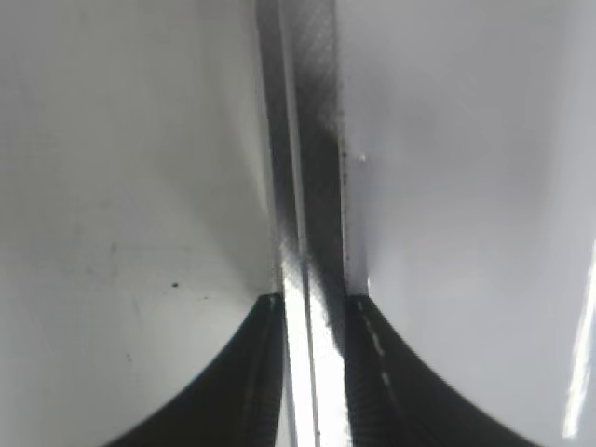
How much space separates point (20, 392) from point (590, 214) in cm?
16.2

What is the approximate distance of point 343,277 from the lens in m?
0.11

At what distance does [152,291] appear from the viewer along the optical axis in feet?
0.40

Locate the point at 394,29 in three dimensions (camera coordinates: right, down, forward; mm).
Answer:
(21, -38, 98)

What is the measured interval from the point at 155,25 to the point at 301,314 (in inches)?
2.91

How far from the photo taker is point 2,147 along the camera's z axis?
10.8 centimetres

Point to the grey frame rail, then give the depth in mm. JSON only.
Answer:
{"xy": [312, 186], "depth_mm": 102}

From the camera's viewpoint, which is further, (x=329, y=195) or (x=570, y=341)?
(x=570, y=341)

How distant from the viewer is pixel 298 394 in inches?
4.74

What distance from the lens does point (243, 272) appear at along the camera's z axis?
118 millimetres

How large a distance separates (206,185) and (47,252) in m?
0.04

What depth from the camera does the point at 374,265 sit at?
111mm

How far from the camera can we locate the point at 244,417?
68mm

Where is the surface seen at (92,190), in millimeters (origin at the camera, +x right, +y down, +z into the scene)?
(-49, -4, 111)

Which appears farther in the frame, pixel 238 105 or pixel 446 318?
pixel 446 318

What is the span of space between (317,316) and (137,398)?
62 millimetres

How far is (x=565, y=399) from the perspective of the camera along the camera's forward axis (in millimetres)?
137
